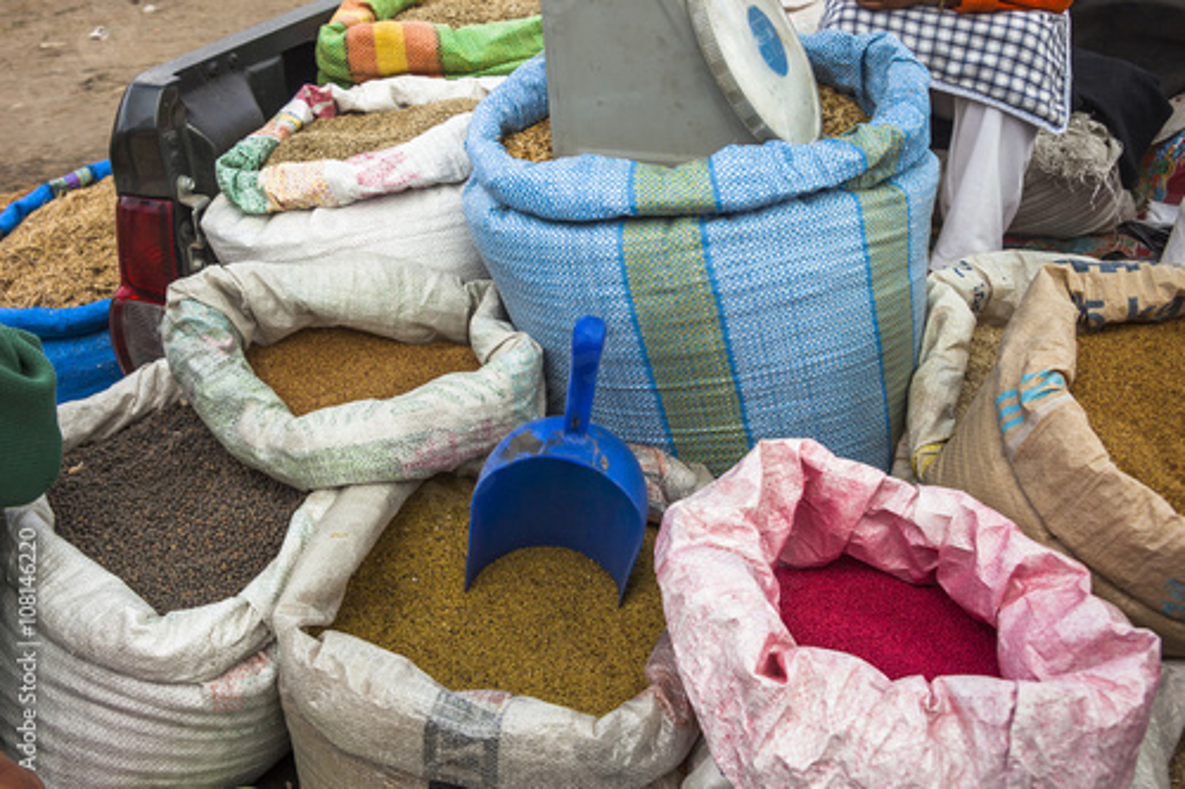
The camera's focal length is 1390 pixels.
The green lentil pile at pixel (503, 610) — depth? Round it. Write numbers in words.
one hundred fifty centimetres
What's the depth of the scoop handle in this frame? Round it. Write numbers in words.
one hundred thirty-four centimetres
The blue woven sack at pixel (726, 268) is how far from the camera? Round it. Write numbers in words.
one hundred fifty centimetres
